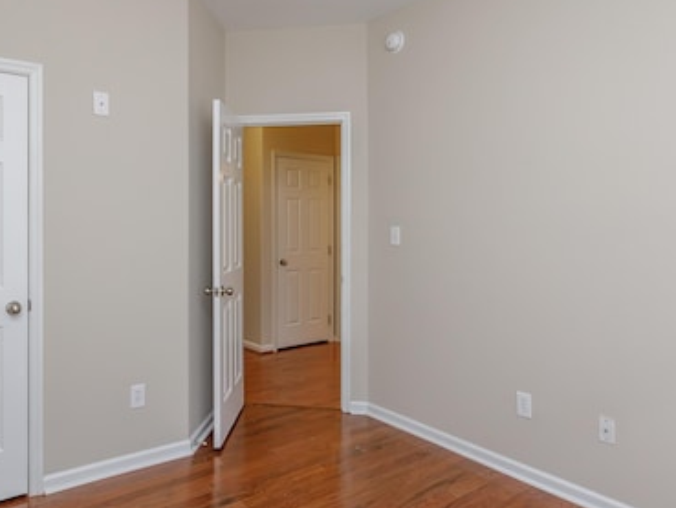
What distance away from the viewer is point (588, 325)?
256 cm

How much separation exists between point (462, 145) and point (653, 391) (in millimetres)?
1479

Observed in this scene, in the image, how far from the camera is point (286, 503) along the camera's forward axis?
250 centimetres

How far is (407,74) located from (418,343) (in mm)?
1651

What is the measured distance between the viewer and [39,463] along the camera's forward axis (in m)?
2.48

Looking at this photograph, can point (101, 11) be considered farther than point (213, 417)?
No

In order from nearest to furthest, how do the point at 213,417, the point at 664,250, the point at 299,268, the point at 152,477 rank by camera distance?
the point at 664,250 < the point at 152,477 < the point at 213,417 < the point at 299,268

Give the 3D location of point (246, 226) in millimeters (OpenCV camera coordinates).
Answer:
(-926, -281, 5331)

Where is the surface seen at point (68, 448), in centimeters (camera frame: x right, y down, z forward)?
(-131, 94, 258)

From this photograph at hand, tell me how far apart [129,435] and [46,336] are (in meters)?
0.69

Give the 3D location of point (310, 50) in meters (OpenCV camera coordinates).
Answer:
(-0.19, -1.38, 3.58)

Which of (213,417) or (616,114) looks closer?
(616,114)

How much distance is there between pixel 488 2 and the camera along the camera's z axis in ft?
9.40

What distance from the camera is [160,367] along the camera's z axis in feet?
9.44

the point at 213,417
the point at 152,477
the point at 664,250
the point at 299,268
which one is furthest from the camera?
the point at 299,268

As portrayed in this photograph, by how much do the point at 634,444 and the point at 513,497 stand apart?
59 cm

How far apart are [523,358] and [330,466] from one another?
3.72 ft

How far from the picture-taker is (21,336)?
2409mm

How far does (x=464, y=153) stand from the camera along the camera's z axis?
9.98 feet

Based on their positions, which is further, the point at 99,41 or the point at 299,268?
the point at 299,268

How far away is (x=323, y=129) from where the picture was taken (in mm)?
5712

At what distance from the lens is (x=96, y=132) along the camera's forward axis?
2.56m

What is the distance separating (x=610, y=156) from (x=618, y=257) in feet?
1.44
